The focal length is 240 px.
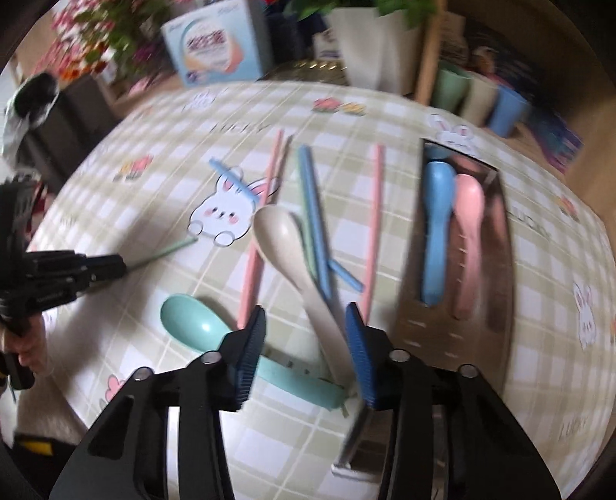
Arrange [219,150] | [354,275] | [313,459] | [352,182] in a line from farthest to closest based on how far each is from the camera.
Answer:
[219,150]
[352,182]
[354,275]
[313,459]

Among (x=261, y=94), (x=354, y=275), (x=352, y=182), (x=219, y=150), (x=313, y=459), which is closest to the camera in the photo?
(x=313, y=459)

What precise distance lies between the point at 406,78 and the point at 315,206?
0.33 meters

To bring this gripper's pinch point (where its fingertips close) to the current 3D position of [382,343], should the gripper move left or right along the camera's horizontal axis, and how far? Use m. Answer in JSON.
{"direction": "right", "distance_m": 0.030}

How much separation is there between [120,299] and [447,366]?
11.69 inches

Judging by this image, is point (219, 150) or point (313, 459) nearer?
point (313, 459)

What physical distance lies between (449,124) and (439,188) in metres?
0.18

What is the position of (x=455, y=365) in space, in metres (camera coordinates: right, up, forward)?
(0.115, -0.084, 0.139)

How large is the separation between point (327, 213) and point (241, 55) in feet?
1.60

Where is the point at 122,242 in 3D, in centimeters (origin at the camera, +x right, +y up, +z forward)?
(-21.0, 1.6, 21.6)

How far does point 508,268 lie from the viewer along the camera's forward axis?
0.553 ft

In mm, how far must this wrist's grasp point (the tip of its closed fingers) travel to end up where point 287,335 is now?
42

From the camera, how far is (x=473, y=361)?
0.14 metres

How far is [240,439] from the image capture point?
128 mm

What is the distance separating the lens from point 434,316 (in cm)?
16.0

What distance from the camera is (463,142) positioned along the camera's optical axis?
259 mm

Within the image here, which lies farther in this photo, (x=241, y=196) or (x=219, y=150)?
(x=219, y=150)

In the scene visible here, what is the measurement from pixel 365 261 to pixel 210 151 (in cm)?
23.6

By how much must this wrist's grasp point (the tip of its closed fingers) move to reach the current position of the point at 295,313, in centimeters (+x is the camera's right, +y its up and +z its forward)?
(-0.8, -0.6, 4.1)

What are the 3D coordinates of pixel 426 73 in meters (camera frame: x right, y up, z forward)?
(0.185, 0.276, 0.245)

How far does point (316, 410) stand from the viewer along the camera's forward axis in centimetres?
13.7

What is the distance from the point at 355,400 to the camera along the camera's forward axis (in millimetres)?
138

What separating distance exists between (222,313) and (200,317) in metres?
0.02

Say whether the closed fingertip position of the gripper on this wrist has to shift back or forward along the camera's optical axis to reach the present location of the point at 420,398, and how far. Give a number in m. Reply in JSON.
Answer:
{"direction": "back", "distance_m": 0.074}

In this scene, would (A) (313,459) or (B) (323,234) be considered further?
(B) (323,234)

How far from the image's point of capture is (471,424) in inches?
1.64

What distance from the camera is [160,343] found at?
0.536 ft
